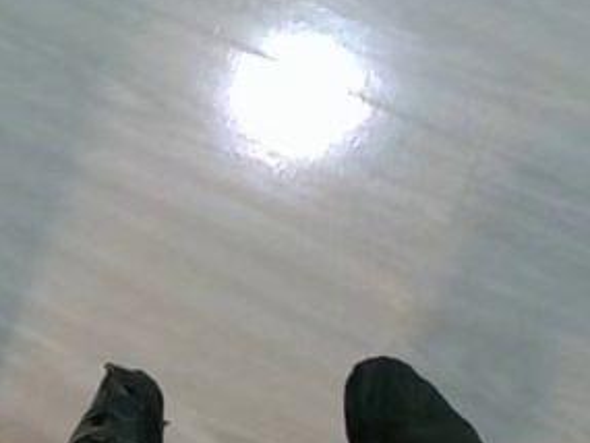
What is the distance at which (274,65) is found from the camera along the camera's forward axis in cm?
67.8

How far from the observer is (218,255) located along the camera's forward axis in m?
0.646

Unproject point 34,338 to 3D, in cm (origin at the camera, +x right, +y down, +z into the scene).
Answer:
(-20.0, 8.9, 62.5)

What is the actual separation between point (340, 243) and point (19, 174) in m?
0.255

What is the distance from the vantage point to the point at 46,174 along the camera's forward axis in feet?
2.133

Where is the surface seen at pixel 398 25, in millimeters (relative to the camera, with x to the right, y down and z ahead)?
(77, -149, 689)

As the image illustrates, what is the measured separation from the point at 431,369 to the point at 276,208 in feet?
0.549

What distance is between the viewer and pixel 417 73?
682 millimetres

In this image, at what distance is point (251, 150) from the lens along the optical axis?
0.663 metres

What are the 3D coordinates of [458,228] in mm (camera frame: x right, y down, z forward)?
(120, 7, 659)

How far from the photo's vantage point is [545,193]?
26.28 inches

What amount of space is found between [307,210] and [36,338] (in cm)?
23.0

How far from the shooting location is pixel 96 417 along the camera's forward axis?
89 mm

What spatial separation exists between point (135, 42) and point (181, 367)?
259mm

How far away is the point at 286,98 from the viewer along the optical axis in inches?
26.49

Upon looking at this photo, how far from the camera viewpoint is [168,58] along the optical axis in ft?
2.213

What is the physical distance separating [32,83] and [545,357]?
17.50 inches

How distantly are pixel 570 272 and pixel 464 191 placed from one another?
0.097 metres
